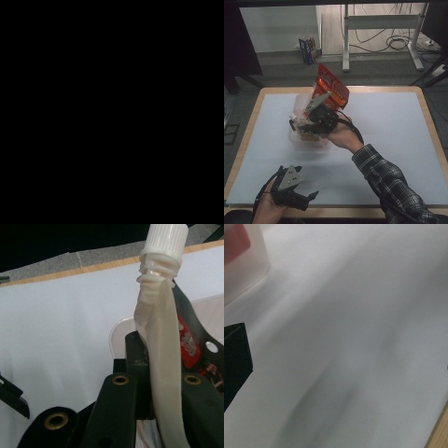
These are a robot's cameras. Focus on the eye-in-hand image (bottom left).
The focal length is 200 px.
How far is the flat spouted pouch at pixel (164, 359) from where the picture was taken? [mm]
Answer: approximately 69 mm
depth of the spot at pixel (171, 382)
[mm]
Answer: approximately 66 mm
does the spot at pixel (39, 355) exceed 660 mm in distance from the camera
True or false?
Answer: false
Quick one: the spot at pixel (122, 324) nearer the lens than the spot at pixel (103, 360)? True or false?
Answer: true
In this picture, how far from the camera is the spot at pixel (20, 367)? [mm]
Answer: approximately 274 mm
